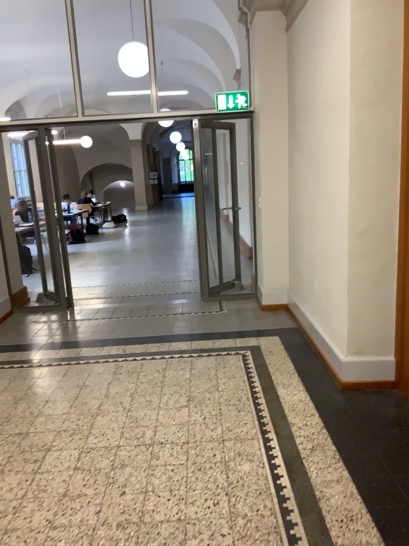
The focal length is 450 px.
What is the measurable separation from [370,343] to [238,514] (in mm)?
1576

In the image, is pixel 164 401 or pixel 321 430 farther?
pixel 164 401

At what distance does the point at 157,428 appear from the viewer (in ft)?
9.04

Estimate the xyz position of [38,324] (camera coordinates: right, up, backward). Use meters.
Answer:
(-1.77, -0.61, -4.86)

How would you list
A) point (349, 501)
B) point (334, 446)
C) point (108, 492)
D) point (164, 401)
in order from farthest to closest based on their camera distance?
point (164, 401) > point (334, 446) > point (108, 492) > point (349, 501)

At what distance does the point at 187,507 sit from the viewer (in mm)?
2088

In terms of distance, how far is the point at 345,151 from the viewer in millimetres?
2863

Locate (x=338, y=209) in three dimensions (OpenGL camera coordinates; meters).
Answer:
(0.90, 0.39, -3.03)

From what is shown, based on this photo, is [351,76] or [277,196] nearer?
[351,76]

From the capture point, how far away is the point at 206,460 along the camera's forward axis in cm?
243

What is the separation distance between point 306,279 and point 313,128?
1.39 metres

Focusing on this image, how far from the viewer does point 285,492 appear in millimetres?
2145

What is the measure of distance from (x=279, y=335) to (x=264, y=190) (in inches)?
61.8

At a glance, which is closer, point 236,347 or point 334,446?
point 334,446

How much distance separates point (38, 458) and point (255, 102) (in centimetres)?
383

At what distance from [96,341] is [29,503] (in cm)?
215

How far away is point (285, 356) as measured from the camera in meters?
3.70

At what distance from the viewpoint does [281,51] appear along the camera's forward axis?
4.57m

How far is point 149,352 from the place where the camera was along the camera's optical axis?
3994mm

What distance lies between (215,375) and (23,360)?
5.65 feet

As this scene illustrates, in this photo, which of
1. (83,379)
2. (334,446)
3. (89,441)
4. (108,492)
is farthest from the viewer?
(83,379)

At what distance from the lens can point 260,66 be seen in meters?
4.64

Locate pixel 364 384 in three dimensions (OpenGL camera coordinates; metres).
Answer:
(1.10, -0.80, -3.10)
